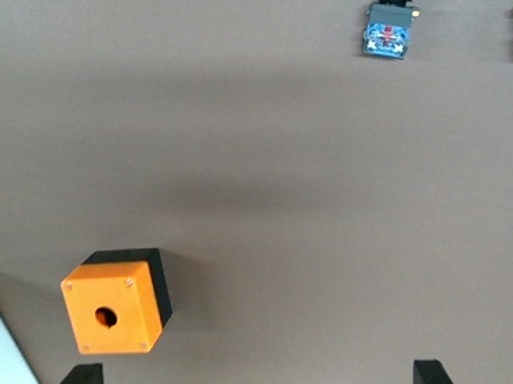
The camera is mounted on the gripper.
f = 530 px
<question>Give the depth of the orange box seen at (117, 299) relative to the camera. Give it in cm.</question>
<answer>47.0</answer>
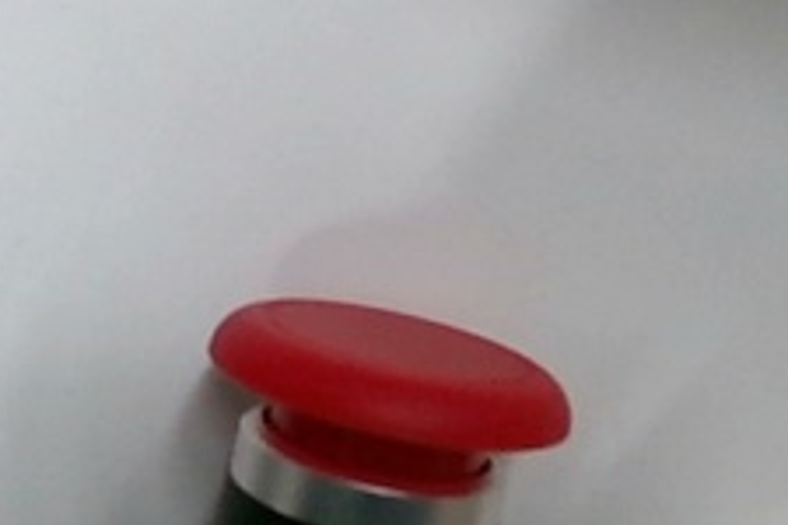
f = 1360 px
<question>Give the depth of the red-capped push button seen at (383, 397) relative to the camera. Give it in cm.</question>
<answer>13.4</answer>
